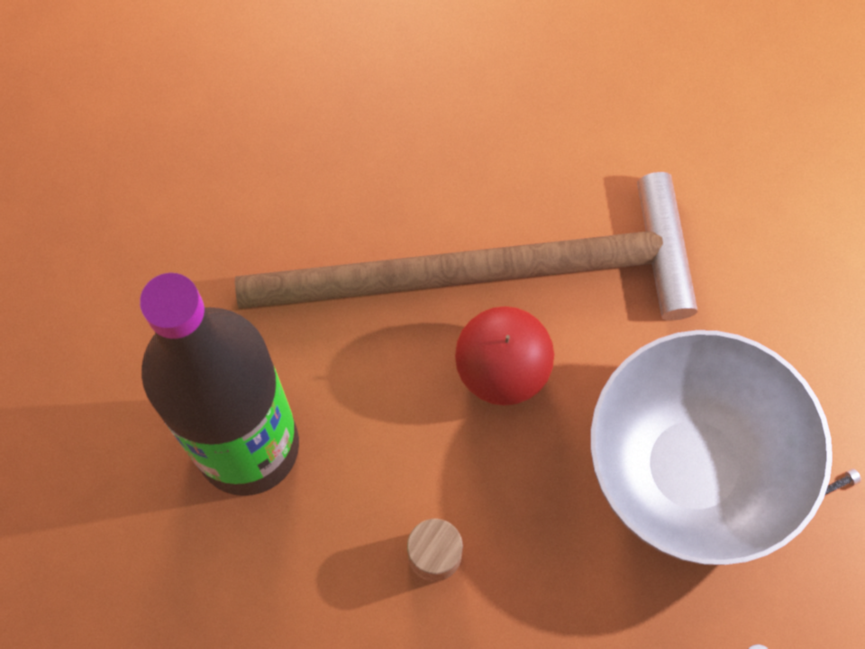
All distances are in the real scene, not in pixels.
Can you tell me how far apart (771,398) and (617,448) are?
115 millimetres

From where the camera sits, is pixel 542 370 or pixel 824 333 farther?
pixel 824 333

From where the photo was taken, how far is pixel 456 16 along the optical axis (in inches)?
42.46

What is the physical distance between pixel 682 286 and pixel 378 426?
24.5cm

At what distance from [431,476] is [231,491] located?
0.14 meters

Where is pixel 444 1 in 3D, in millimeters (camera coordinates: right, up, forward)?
(10, 264, 1083)

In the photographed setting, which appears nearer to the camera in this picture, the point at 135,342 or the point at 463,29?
the point at 135,342

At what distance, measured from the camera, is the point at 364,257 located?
39.73 inches

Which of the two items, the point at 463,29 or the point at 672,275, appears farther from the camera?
the point at 463,29

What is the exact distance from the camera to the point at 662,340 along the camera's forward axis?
91.9 cm

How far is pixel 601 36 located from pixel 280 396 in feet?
1.41

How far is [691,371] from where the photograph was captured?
95.3 centimetres

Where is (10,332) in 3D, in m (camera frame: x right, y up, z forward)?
(-0.315, -0.006, 0.989)

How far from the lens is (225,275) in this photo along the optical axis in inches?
39.53

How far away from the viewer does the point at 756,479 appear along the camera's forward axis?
0.94 metres

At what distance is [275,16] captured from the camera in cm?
107.8

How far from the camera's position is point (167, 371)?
0.74 metres
